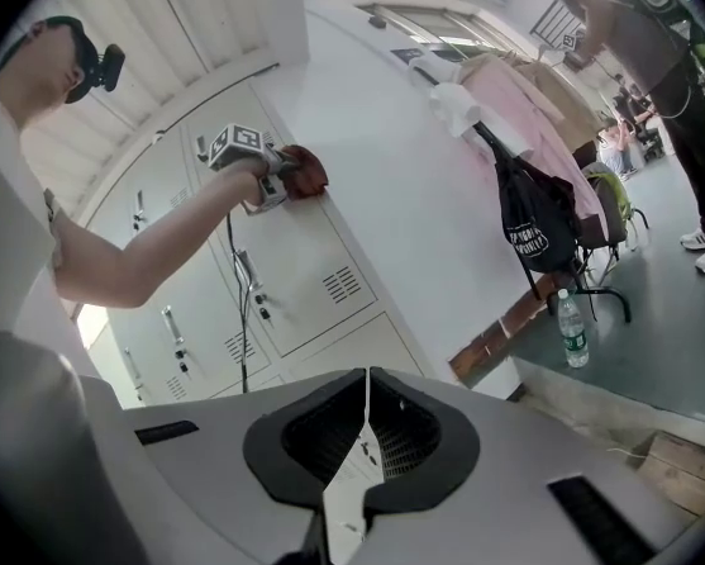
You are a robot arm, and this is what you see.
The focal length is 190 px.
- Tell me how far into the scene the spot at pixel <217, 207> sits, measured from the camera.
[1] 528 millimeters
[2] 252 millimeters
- 2
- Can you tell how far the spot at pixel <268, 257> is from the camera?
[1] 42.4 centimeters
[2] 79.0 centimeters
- 1
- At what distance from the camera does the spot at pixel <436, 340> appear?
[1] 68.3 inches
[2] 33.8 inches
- 2
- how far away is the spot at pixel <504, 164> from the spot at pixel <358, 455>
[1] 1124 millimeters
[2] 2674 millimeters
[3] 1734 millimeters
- 1
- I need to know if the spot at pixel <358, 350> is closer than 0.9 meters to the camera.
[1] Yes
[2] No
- 1
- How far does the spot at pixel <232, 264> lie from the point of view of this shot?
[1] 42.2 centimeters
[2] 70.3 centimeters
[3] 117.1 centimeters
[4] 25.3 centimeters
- 1
